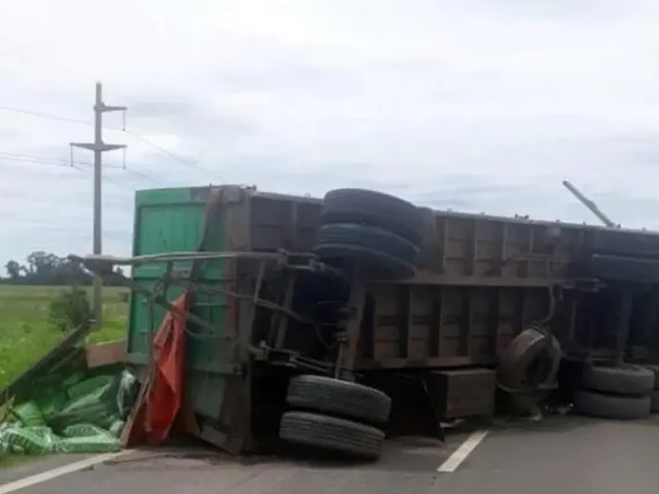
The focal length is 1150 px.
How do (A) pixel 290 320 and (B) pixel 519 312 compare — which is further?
(B) pixel 519 312

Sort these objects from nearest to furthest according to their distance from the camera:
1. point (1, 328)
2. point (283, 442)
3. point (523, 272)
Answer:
point (283, 442) < point (523, 272) < point (1, 328)

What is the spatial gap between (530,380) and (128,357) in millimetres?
5121

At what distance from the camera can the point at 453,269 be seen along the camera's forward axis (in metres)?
13.3

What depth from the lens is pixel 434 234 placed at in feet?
42.2

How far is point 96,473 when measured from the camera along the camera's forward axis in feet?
29.0

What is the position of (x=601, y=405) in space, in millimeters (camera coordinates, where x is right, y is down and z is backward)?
(3424, 1990, -14420)

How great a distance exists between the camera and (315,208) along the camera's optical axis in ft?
37.0

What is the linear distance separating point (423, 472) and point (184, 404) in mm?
2447

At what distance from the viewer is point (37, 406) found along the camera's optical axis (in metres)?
11.2

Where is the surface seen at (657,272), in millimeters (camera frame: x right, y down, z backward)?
(4345, 337, -15218)

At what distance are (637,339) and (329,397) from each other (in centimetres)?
765

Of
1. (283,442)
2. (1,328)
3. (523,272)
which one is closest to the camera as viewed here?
(283,442)

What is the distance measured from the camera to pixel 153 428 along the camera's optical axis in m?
10.4

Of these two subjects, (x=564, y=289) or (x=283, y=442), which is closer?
(x=283, y=442)

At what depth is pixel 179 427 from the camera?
10718 mm

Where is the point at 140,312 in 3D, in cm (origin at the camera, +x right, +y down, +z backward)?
(-193, 67, -1179)

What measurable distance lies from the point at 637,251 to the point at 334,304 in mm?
5673

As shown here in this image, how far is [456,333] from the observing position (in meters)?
13.5

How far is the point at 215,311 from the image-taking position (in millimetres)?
10660

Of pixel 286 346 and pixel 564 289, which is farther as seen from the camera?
pixel 564 289

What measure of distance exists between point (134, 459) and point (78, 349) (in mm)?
2508

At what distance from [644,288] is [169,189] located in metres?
7.38
